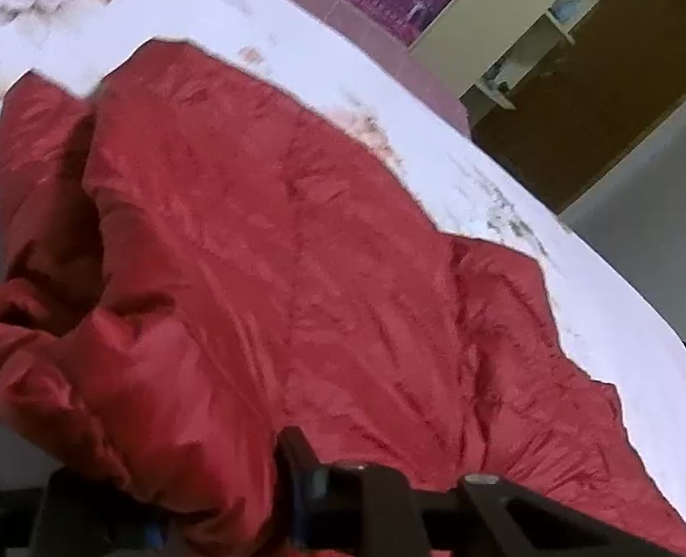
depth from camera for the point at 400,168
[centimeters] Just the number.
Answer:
55.0
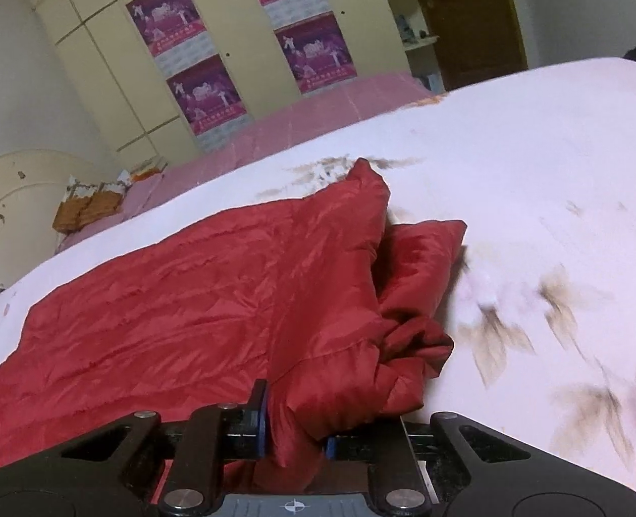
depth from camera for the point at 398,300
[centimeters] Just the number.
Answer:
15.3
